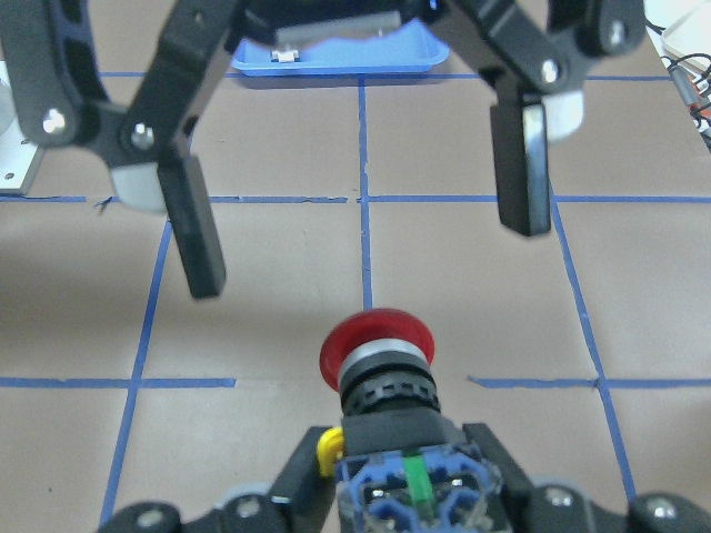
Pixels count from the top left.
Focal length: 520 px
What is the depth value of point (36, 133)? 12 cm, roughly.
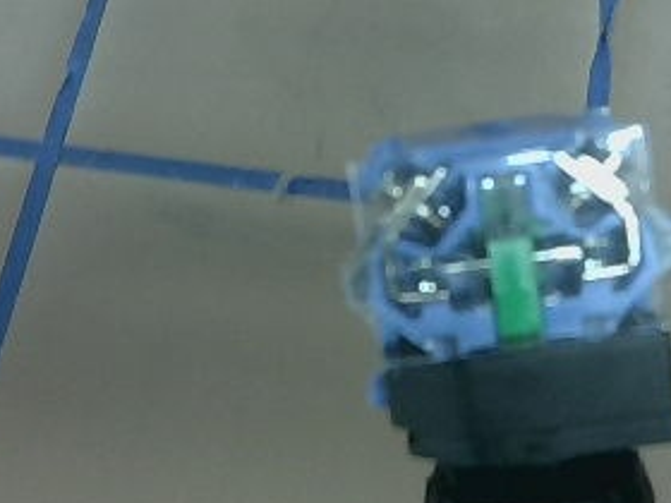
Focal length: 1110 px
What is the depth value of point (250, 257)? 48 cm, roughly.
